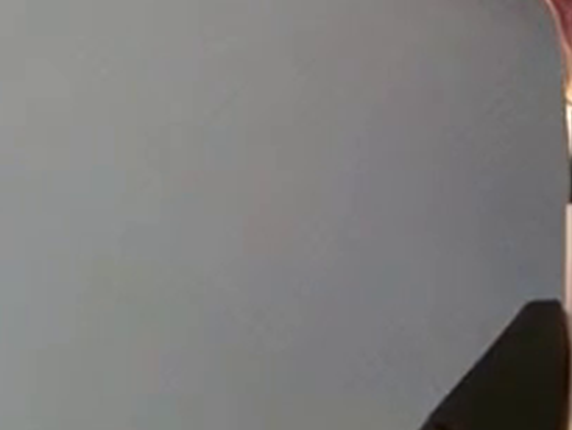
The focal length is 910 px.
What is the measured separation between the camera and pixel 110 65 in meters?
0.132

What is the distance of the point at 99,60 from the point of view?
133 mm

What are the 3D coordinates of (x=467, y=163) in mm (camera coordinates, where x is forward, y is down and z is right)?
(118, -7, 24)

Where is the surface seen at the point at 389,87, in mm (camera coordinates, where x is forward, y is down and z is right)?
(120, -17, 14)

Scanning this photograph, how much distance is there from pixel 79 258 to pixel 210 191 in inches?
0.84

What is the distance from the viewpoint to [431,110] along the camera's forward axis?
0.119 metres

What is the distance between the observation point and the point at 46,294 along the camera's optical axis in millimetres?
139

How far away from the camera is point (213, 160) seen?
0.424ft

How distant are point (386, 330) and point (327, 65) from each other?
0.120 ft

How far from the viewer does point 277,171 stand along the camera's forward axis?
0.127 meters

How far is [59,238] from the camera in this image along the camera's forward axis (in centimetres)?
13.8

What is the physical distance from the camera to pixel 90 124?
134mm

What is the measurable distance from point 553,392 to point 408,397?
0.169 feet

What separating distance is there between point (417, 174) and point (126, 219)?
0.135 ft

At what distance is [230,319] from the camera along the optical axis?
0.431 feet

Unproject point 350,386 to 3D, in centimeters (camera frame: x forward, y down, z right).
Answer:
(12.7, 2.4, 0.9)

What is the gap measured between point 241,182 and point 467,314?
0.035 metres
